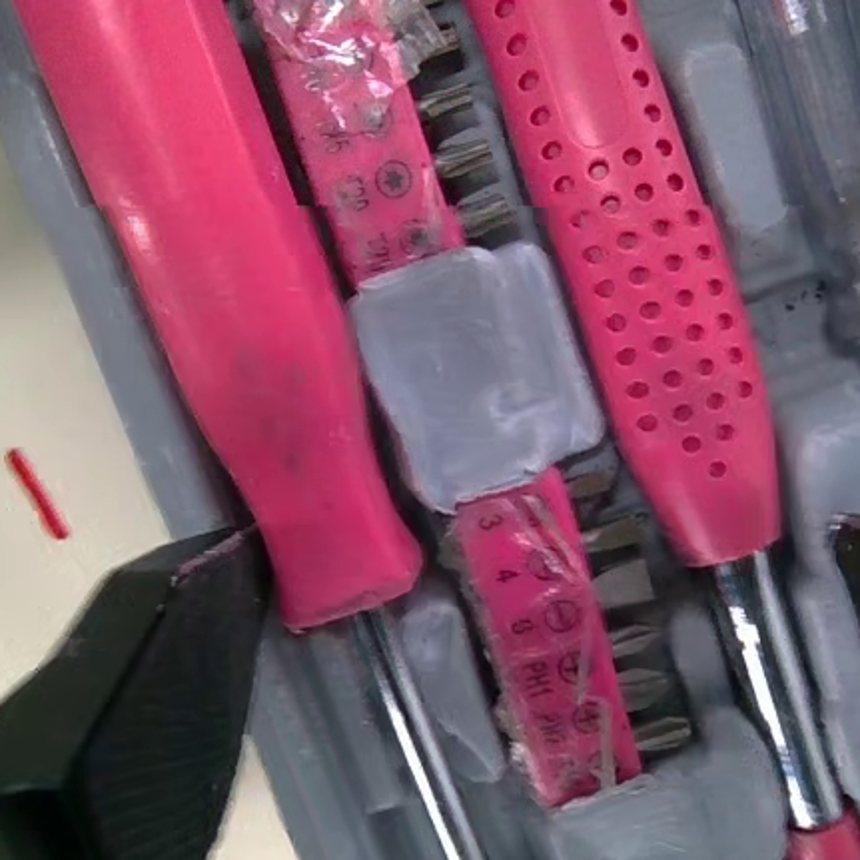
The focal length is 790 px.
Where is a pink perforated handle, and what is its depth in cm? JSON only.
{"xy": [150, 84], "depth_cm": 8.8}
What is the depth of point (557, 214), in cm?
10.0
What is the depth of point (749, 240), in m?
0.11
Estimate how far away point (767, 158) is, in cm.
10.2
